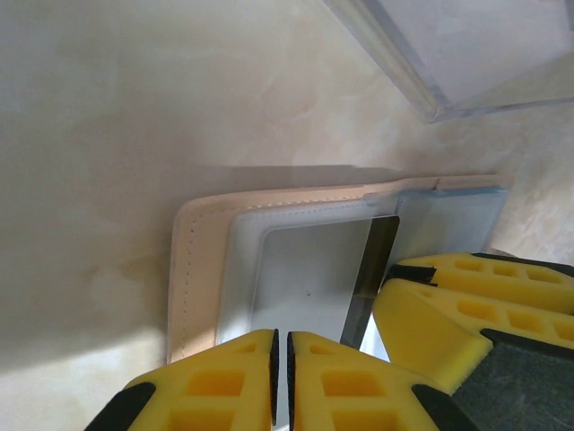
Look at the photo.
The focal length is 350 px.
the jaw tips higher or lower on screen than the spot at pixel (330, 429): Higher.
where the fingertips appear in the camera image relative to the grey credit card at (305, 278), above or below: Below.
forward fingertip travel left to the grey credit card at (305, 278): 20 millimeters.
